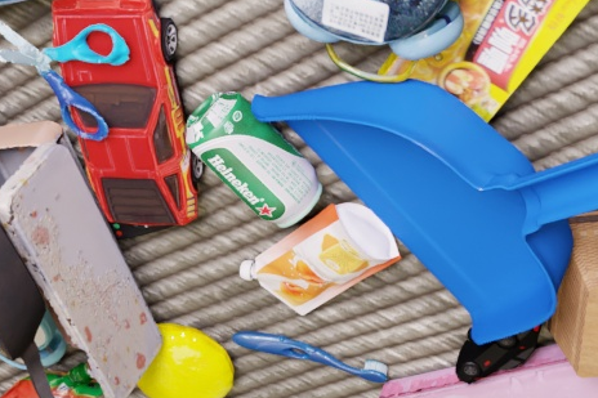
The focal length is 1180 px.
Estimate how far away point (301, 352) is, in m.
0.97
